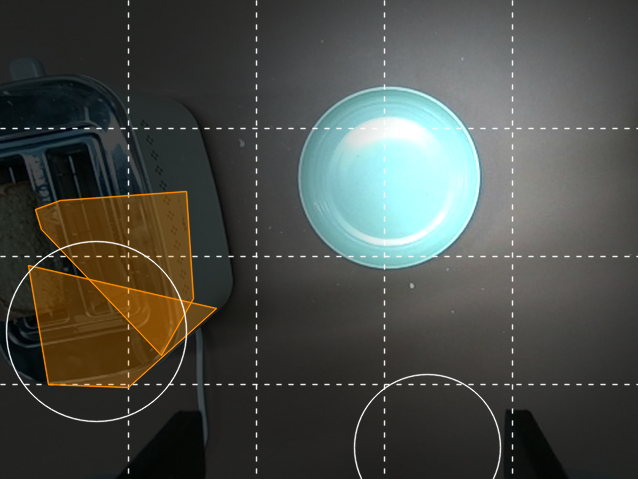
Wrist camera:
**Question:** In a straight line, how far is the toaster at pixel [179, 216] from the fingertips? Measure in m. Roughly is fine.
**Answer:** 0.35

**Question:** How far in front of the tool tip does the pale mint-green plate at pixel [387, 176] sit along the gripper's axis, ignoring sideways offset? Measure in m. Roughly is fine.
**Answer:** 0.42

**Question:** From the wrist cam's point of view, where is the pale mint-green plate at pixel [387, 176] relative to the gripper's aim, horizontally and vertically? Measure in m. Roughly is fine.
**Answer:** 0.01 right / 0.08 up

